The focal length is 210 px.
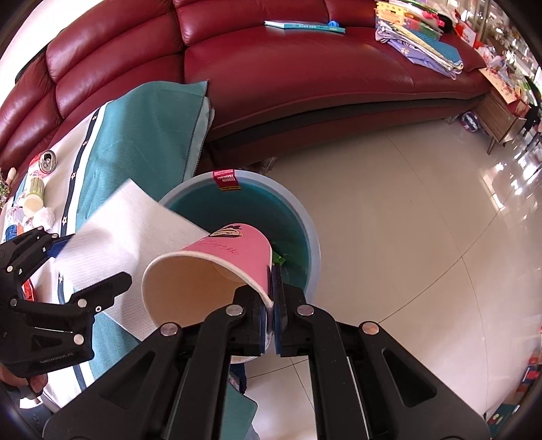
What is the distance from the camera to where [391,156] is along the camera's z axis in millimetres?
775

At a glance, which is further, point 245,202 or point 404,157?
point 404,157

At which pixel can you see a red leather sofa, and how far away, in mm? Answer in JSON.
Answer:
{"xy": [305, 74], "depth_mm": 425}

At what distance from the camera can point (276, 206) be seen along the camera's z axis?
10.77 inches

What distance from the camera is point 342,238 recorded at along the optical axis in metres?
0.656

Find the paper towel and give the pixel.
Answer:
(136,230)

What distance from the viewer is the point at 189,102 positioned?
1.238 ft

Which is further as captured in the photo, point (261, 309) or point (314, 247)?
point (314, 247)

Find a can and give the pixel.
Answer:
(46,162)

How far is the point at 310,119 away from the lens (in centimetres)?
53.1

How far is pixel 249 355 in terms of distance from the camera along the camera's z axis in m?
0.068

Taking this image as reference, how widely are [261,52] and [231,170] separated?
44.2cm

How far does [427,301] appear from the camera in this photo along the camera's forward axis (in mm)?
530

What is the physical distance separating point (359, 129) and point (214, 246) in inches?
28.67

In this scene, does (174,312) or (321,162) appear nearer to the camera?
(174,312)

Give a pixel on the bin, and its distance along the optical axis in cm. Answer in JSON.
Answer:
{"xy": [305, 230], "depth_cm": 23.2}

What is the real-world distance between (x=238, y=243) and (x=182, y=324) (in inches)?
2.55

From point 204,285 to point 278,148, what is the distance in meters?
0.545

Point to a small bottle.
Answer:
[34,196]

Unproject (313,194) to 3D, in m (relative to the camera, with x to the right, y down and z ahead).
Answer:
(0.162, -0.085, 0.728)

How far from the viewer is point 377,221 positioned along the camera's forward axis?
0.670 metres

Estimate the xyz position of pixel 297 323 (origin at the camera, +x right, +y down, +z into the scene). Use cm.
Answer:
(1.2, 4.3, 7.6)

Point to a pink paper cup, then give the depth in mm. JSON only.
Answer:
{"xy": [230, 250], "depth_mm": 101}
